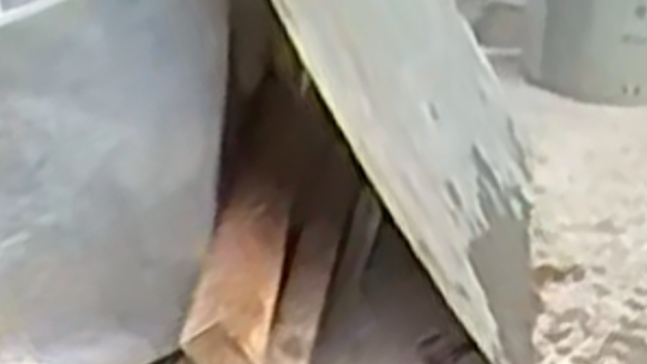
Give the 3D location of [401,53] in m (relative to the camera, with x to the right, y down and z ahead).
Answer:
(0.069, -0.113, 1.416)

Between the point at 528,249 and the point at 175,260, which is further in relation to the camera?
the point at 528,249

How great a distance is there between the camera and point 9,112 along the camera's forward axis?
110.6 cm

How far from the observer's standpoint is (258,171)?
1.407m

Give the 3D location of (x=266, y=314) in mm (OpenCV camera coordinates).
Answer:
(-41, 99, 1208)

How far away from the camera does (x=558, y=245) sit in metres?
1.547

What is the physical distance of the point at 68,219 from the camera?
1119 millimetres

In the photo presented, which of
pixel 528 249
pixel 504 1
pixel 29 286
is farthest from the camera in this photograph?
pixel 504 1

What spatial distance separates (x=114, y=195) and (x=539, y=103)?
65.6 cm

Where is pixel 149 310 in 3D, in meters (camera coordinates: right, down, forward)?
(-0.131, 0.098, 1.246)

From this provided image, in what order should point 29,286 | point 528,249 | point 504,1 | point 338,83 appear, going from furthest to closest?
point 504,1 → point 528,249 → point 338,83 → point 29,286

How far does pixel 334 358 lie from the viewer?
4.468 feet

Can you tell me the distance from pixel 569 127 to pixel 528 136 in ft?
0.147

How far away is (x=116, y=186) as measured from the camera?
3.836 feet

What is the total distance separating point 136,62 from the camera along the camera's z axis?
1154mm

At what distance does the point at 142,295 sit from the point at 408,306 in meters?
0.295

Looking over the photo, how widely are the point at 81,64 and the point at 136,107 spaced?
67mm

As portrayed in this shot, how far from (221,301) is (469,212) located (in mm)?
330

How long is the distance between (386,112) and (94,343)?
0.304 meters

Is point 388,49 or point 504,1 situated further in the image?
point 504,1

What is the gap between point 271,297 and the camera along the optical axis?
123.1 cm

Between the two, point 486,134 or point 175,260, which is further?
point 486,134

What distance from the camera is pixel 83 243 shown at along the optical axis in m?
1.135
